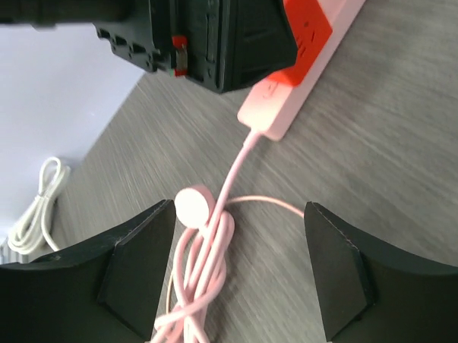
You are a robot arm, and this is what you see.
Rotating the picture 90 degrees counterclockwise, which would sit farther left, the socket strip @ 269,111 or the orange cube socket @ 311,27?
the orange cube socket
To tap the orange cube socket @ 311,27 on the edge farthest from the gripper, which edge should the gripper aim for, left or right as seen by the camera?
right
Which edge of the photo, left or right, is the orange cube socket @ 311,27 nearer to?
right
